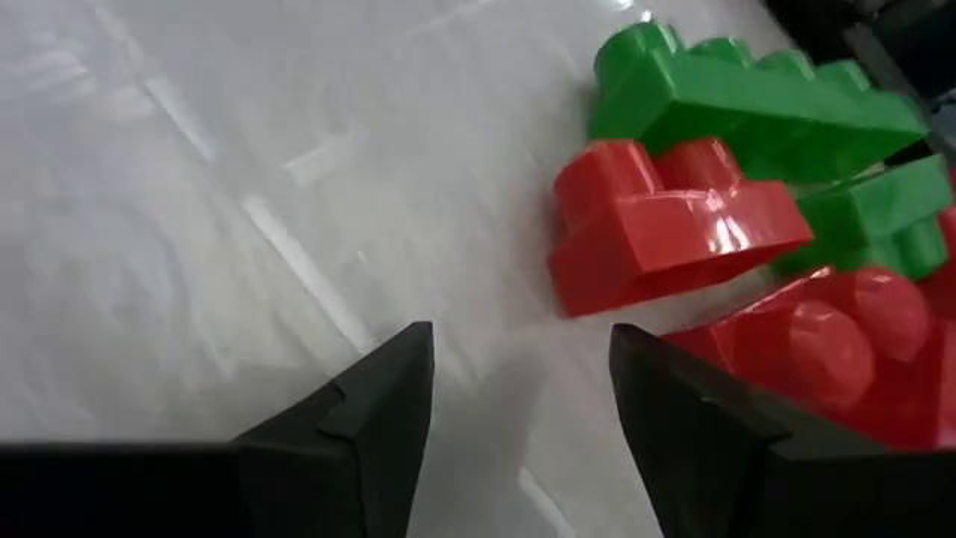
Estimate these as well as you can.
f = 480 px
For moving the green block at [801, 117] to the red block at [675, 224], state the direction in the image: up or down.
Options: down | up
down

In which direction, left or right, would the green block at [801, 117] need to slide to be horizontally centred in this wrist-camera image?
Options: right | left
left

With the gripper held still, would the red block at [675, 224] need to move right to line up with it?
Options: Yes | No
No

Is 4cm forward too far, in the sense that the gripper's fingertips would go past the green block at [801, 117]?
Options: No | Yes
No

